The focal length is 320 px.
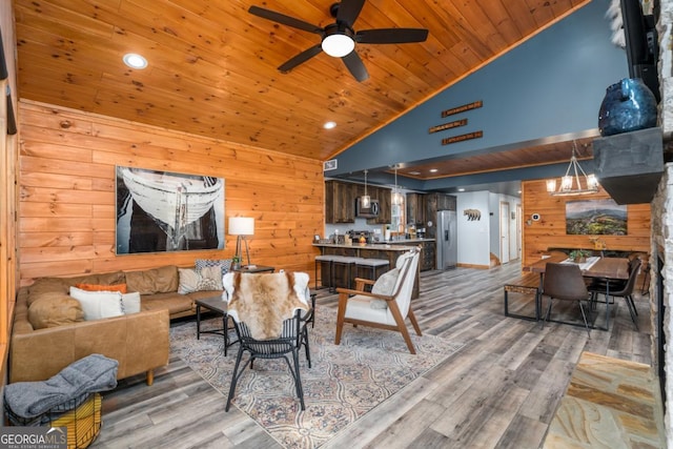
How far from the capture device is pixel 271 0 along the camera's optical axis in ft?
9.13

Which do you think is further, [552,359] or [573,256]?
[573,256]

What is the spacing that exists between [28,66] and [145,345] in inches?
113

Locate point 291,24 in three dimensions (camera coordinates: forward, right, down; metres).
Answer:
(2.43, -0.34, -1.54)

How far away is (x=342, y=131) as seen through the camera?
17.6 ft

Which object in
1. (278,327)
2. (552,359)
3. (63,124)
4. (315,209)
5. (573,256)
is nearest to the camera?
(278,327)

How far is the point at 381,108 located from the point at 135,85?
320cm

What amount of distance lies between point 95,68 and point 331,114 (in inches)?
112

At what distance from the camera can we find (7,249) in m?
1.89

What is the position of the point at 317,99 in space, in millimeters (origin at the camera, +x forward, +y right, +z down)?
(4367, -269, -1730)

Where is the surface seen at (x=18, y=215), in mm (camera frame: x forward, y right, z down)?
(3145, -3167, -94)

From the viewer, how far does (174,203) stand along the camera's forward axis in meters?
4.43

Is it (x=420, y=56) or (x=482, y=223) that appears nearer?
(x=420, y=56)

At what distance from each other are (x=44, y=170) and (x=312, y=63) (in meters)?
3.21

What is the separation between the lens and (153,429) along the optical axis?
2006 millimetres

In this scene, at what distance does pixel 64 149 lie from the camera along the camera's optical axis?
3.61 metres

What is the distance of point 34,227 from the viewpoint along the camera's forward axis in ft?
11.2

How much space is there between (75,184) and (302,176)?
11.2ft

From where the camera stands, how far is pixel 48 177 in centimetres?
351

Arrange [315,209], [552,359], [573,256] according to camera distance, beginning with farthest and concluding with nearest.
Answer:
[315,209] → [573,256] → [552,359]

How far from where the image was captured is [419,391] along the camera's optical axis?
7.98ft

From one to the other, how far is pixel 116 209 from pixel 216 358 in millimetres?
2348

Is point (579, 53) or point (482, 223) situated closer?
point (579, 53)
